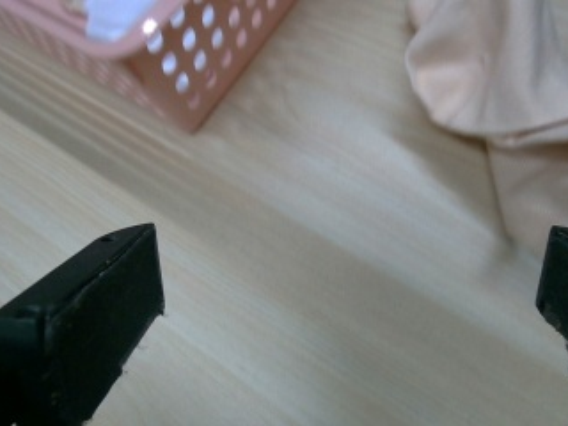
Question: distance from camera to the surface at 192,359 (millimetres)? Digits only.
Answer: 195

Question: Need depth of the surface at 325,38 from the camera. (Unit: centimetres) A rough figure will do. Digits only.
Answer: 23

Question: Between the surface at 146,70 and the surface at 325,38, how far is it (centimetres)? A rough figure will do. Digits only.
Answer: 12

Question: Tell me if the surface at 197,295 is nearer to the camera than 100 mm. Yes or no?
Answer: No

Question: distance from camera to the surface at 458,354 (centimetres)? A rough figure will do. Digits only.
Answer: 17

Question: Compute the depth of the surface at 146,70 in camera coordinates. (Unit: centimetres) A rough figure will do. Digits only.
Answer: 17

